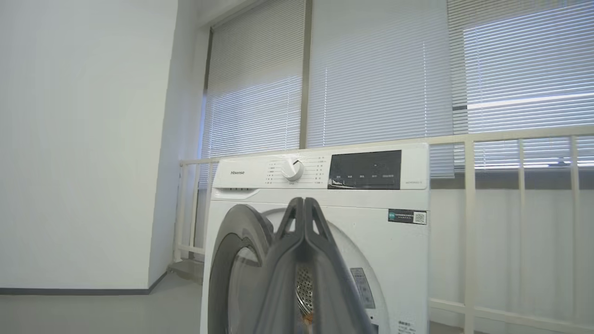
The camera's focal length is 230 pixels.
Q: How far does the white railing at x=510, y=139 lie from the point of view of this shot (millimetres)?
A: 861 millimetres
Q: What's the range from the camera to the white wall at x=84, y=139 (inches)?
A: 54 inches
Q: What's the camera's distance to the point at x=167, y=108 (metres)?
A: 1.57 metres
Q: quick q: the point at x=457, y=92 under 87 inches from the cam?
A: yes
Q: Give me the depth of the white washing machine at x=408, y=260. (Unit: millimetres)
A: 390 millimetres
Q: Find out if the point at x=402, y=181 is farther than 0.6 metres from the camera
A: no
